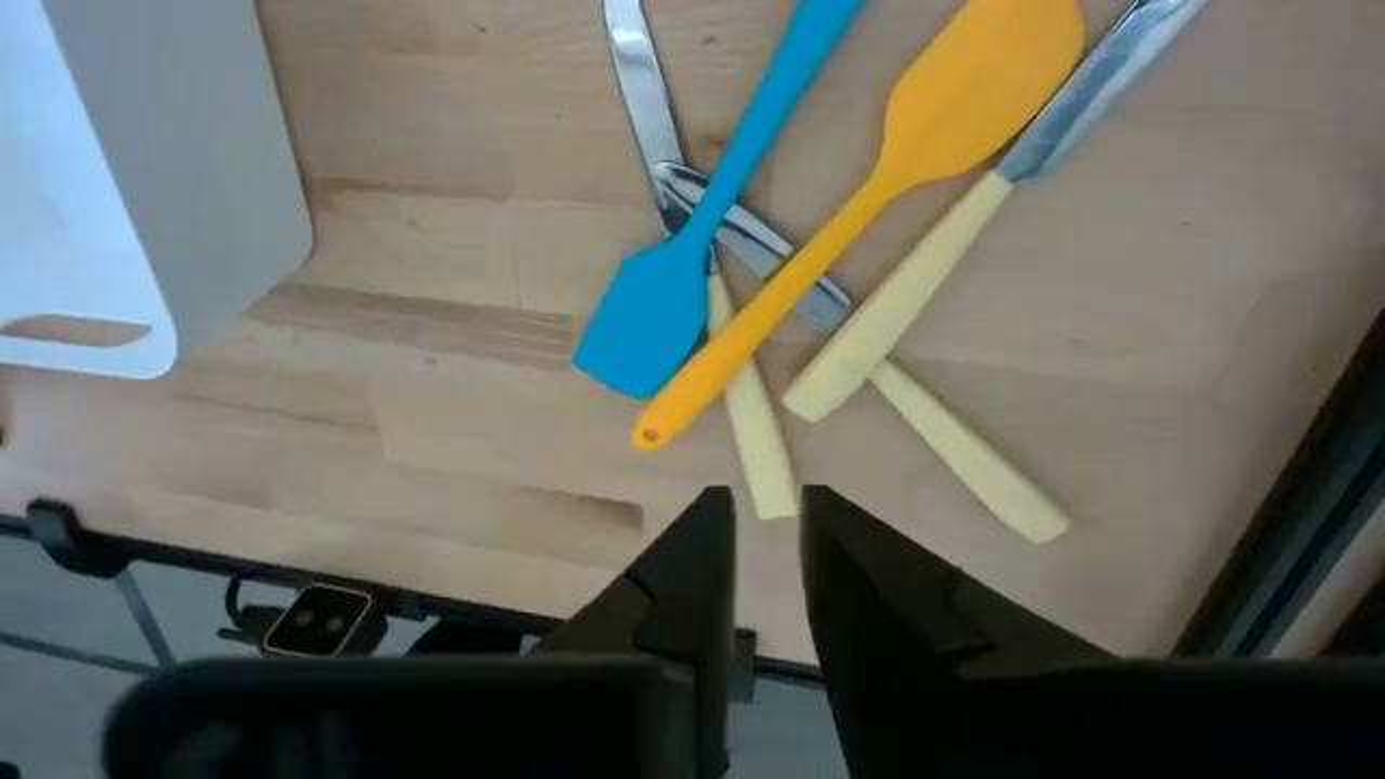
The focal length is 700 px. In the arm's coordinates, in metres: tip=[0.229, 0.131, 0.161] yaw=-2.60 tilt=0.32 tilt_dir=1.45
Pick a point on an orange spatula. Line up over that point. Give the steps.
Orange spatula: at (899, 161)
Spot straight below the gripper: (824, 176)
Offset right in the image ≈ 0.024 m
Offset up in the image ≈ 0.009 m
Image right, in the arm's axes = (cos(yaw), sin(yaw)) = (cos(-2.60), sin(-2.60)) = (-0.857, -0.516)
Image up, in the arm's axes = (-sin(yaw), cos(yaw)) = (0.516, -0.857)
Move = offset right × image right + offset up × image up = 0.024 × (-0.857, -0.516) + 0.009 × (0.516, -0.857) = (-0.016, -0.020) m
New position = tip + move = (0.229, 0.131) + (-0.016, -0.020) = (0.213, 0.111) m
Distance to move = √((-0.016)² + (-0.020)²) = 0.026 m
Lined up before moving (within 0.02 m)? 0.026 ≥ 0.02, so no
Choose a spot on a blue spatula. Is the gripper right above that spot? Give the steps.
Blue spatula: at (715, 206)
Spot straight below the gripper: (824, 176)
Offset right in the image ≈ -0.037 m
Offset up in the image ≈ -0.009 m
Image right, in the arm's axes = (cos(yaw), sin(yaw)) = (cos(-2.60), sin(-2.60)) = (-0.857, -0.516)
Image up, in the arm's axes = (-sin(yaw), cos(yaw)) = (0.516, -0.857)
Move = offset right × image right + offset up × image up = -0.037 × (-0.857, -0.516) + (-0.009) × (0.516, -0.857) = (0.027, 0.027) m
New position = tip + move = (0.229, 0.131) + (0.027, 0.027) = (0.256, 0.158) m
Distance to move = √(0.027² + 0.027²) = 0.038 m
Lined up (within 0.02 m)? 0.038 ≥ 0.02, so no
